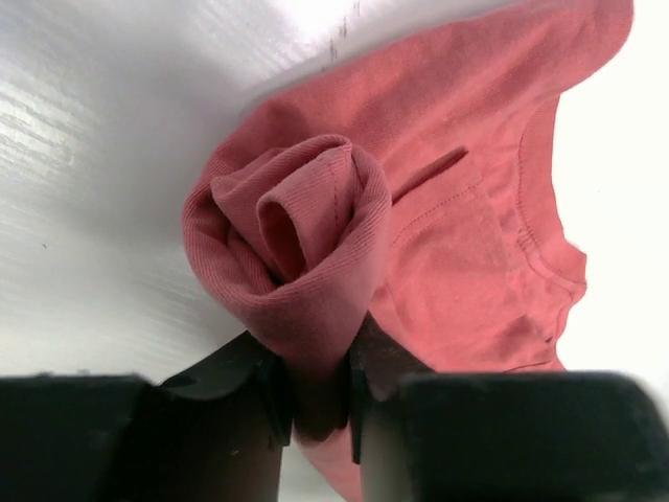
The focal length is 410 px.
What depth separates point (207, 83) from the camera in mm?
129

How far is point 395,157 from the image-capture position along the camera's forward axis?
149mm

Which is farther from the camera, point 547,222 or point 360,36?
point 547,222

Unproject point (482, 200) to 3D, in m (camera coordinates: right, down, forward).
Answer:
(0.065, -0.025, 0.182)

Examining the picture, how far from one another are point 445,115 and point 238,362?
11.5 centimetres

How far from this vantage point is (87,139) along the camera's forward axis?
0.407 ft

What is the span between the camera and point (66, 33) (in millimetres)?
110

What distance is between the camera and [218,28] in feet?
0.40

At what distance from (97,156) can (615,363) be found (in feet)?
1.41

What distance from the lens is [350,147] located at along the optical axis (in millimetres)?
108

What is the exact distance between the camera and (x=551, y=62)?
155 mm

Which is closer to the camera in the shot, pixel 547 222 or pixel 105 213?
pixel 105 213

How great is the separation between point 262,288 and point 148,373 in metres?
0.11

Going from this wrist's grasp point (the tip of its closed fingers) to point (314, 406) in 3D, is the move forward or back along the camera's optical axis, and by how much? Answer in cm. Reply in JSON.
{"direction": "back", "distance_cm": 4.8}

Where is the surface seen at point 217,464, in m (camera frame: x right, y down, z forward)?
(-0.018, 0.032, 0.062)

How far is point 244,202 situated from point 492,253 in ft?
0.45

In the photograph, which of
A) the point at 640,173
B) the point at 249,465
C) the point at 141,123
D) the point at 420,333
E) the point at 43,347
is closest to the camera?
the point at 249,465

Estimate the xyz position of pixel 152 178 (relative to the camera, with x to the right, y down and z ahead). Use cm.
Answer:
(-6.3, -2.6, 13.7)

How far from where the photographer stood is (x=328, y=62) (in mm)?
140

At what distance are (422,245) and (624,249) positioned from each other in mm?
189

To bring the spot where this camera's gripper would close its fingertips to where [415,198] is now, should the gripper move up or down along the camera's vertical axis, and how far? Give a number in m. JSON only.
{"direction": "up", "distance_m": 0.040}

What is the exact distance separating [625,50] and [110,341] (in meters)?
0.26

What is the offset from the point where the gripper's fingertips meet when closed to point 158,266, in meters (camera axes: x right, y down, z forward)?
(-0.062, -0.013, 0.004)

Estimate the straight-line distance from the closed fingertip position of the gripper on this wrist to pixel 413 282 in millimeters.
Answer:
51

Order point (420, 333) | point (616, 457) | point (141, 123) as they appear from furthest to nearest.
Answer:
point (420, 333)
point (141, 123)
point (616, 457)

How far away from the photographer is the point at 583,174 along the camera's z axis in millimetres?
221

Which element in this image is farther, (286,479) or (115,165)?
(286,479)
